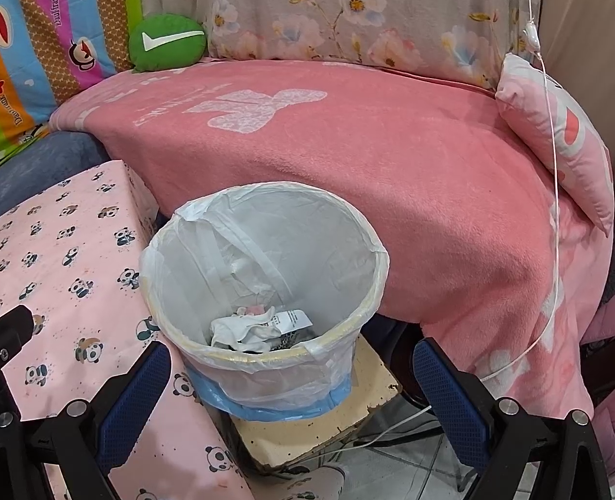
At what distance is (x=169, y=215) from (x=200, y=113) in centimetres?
23.9

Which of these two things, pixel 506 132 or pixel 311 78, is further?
pixel 311 78

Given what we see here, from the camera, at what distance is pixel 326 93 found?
0.586 metres

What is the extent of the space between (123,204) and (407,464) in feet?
3.216

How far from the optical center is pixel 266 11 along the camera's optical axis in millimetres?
817

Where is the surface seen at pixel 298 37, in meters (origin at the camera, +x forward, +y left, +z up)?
(0.860, 0.022, 0.741)

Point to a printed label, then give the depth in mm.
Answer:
(292,321), 450 mm

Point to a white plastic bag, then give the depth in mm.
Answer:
[290,373], 224 mm

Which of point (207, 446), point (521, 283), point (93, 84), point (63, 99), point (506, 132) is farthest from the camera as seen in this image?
point (93, 84)

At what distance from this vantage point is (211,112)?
0.504m

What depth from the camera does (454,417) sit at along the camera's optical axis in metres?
0.075

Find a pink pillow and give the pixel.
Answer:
[567, 140]

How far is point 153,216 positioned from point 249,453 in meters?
0.526

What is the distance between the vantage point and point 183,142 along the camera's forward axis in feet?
1.507

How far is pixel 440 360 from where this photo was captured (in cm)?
9.0

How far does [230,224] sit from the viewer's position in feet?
1.237

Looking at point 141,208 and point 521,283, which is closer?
point 521,283

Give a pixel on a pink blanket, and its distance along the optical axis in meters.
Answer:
[387, 169], 0.366 meters

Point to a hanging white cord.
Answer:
(556, 193)

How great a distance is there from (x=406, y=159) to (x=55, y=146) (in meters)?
0.953

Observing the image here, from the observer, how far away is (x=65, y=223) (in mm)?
346

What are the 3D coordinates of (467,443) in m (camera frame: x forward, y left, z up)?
(0.064, -0.047, -0.055)
